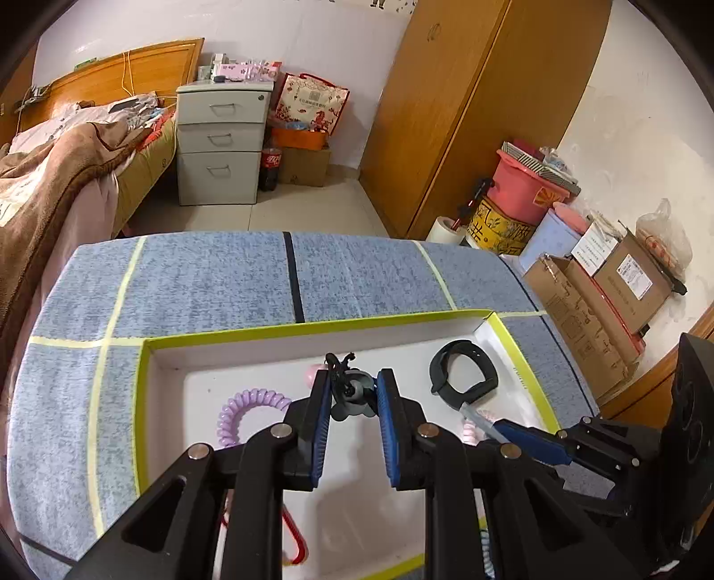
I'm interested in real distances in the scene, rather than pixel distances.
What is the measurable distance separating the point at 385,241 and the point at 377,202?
3.873ft

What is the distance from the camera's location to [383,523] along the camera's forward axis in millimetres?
122

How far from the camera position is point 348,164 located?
1564mm

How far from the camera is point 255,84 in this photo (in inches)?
29.87

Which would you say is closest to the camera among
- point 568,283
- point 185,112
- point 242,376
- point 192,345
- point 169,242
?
point 192,345

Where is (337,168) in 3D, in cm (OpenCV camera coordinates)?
(-10.0, -86.5, 156.2)

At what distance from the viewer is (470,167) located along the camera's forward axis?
85.6 centimetres

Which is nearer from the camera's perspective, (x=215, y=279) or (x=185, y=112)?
(x=215, y=279)

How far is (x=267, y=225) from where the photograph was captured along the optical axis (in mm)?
1103

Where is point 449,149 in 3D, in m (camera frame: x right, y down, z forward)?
(0.336, -0.550, 0.799)

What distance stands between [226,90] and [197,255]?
97.2 cm

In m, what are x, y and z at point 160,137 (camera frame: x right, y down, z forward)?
(-0.725, -0.642, 0.693)

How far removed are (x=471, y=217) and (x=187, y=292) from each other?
107.5cm

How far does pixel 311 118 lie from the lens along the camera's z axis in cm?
114.4

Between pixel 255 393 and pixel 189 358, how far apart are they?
0.153ft

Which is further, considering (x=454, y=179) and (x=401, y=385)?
(x=454, y=179)

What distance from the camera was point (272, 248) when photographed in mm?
246

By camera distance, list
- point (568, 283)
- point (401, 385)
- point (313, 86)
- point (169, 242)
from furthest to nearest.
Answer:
point (313, 86) > point (568, 283) > point (169, 242) > point (401, 385)

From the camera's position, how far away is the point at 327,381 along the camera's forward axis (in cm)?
11.0

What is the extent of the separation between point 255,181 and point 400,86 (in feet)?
2.81

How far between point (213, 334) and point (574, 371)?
382mm

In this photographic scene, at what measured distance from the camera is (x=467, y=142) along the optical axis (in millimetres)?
779
